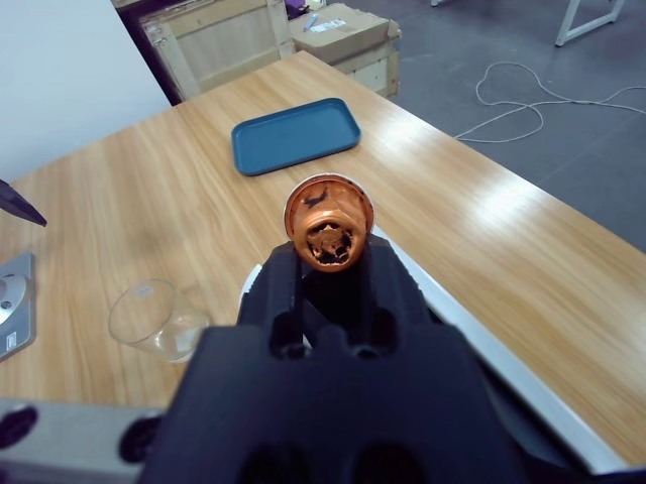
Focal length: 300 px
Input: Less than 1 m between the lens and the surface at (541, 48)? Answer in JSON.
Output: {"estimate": false}
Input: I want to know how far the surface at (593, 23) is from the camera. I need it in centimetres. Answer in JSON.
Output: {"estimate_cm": 214.9}
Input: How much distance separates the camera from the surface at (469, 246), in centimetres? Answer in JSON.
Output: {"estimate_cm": 39.8}
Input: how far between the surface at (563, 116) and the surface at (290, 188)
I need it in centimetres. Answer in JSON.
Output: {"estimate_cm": 192.5}
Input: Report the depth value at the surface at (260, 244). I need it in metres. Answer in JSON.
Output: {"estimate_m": 0.452}
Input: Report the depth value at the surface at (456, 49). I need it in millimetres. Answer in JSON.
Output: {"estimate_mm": 2282}
